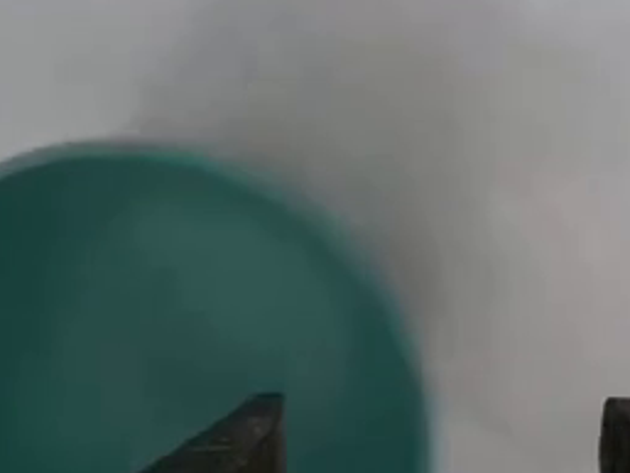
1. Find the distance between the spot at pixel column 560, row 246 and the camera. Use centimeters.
24.7 cm
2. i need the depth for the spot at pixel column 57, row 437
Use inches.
10.1 in
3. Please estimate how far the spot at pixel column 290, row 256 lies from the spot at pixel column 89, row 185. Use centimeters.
6.2 cm
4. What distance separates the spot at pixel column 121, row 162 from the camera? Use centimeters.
20.9 cm
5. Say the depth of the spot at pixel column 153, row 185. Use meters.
0.233 m
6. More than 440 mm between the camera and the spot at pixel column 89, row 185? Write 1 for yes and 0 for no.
0
